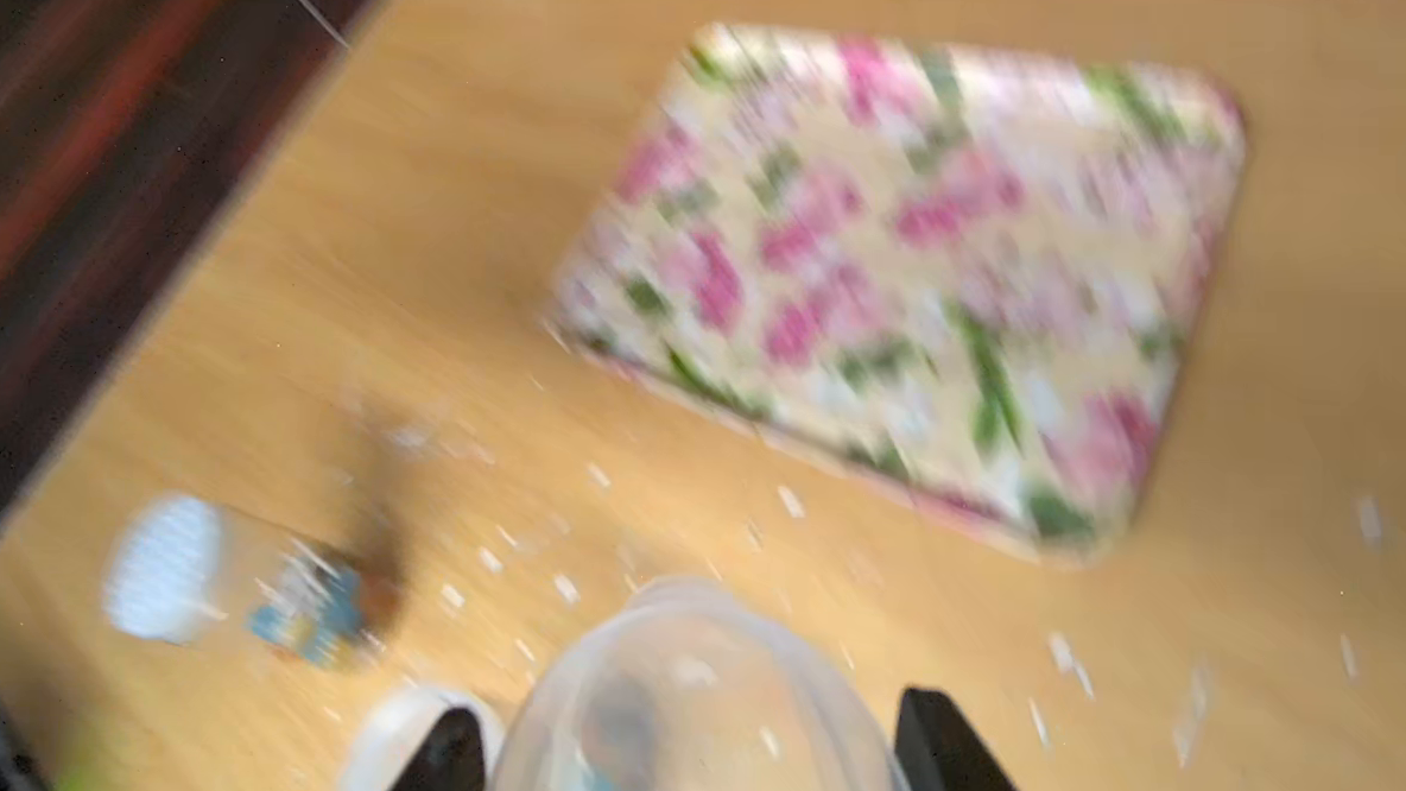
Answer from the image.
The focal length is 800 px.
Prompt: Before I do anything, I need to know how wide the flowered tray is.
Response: 301mm

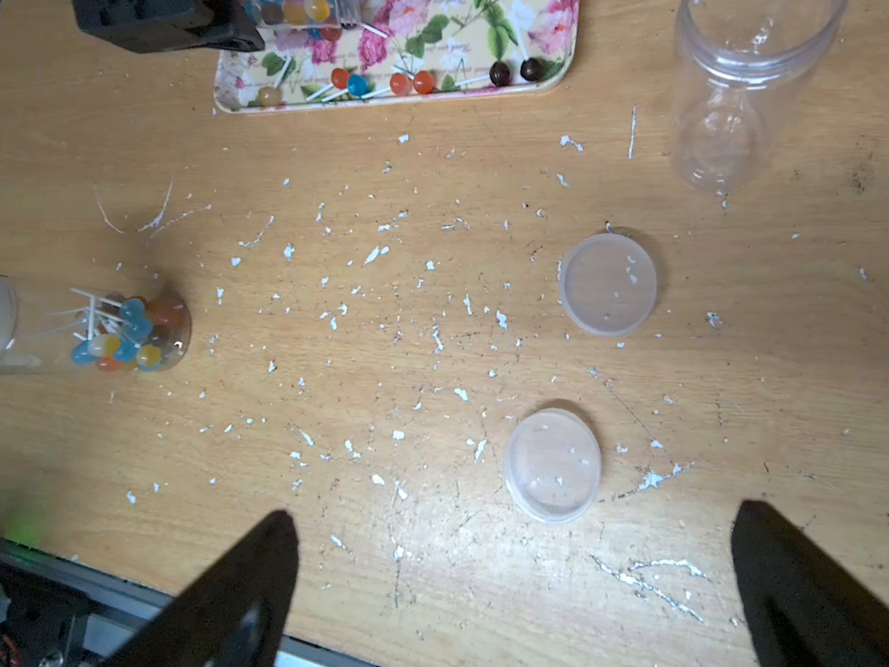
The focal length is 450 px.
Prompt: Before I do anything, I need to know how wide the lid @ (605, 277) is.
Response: 55mm

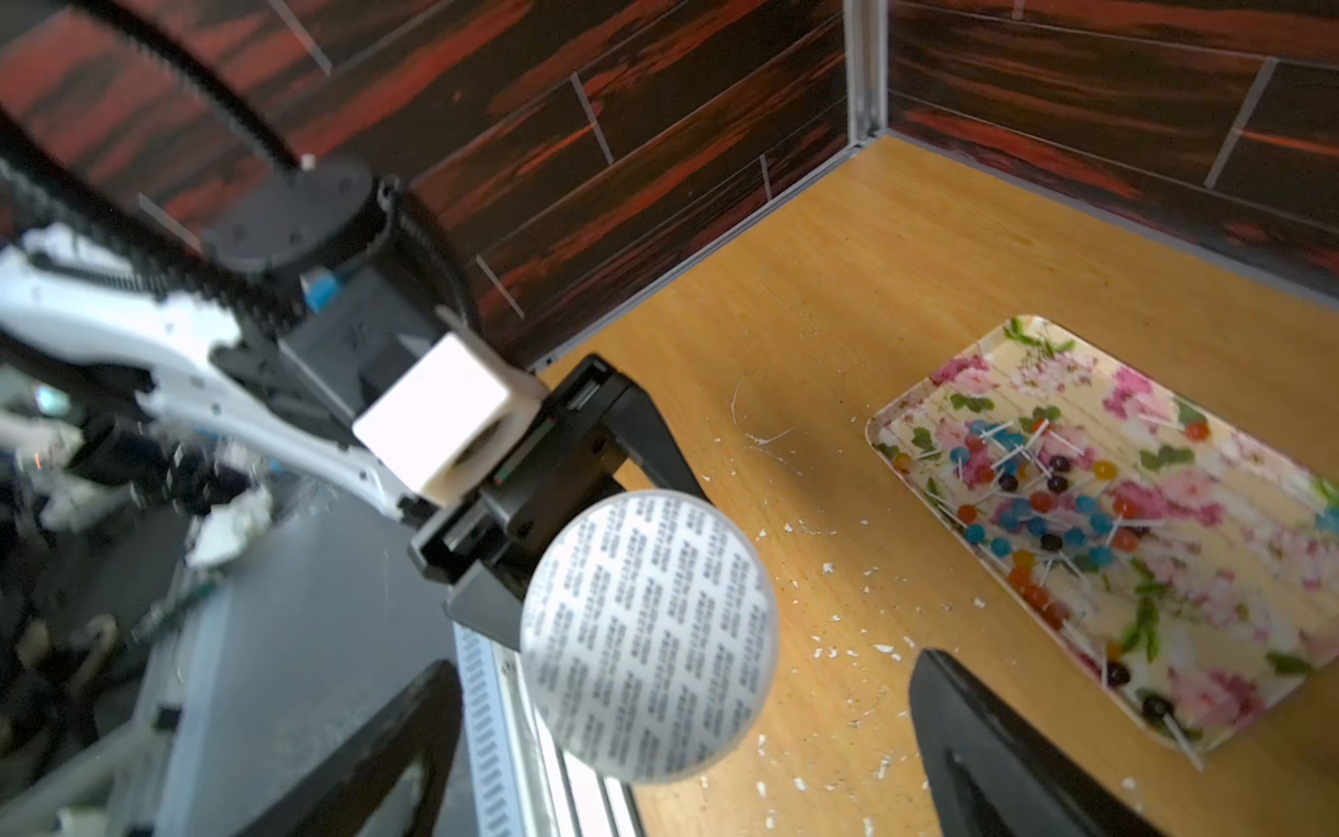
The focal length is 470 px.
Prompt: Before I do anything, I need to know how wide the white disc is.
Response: 54mm

